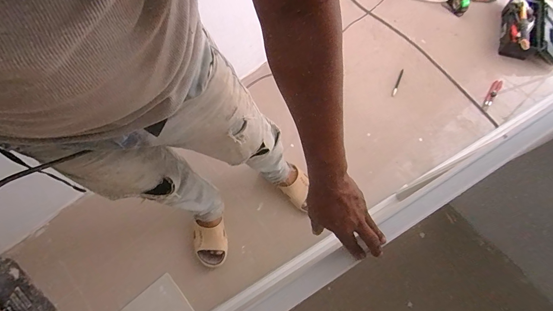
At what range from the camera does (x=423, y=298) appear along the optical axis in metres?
1.082

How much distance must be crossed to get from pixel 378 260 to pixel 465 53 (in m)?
0.959

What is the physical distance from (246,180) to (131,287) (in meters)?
0.512

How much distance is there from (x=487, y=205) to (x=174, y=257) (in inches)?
43.25

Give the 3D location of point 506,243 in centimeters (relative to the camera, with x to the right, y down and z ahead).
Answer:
(75.9, 29.0, 102.5)

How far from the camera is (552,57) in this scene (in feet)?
4.156

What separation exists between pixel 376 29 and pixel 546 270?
1.097m

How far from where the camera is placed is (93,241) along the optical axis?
3.381 feet

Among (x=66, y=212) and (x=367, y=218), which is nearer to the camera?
(x=367, y=218)

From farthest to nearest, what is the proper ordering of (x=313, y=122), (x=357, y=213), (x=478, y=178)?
(x=478, y=178) → (x=357, y=213) → (x=313, y=122)

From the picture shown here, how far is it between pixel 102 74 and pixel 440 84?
1337 mm

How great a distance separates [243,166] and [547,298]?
1.049 m

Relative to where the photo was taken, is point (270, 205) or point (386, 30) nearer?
point (270, 205)

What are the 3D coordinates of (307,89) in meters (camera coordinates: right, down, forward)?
(0.036, -0.078, 0.365)

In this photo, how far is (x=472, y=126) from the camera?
1.232 metres

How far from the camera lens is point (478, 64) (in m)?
1.345

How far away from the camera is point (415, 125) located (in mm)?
1279

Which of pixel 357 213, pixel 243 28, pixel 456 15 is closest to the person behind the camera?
pixel 357 213

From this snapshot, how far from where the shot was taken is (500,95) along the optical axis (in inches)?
48.70

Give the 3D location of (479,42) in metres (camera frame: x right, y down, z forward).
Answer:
(0.879, -0.488, 1.346)

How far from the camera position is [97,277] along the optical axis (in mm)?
986

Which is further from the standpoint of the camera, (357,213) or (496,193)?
(496,193)

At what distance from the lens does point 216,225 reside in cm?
103.3
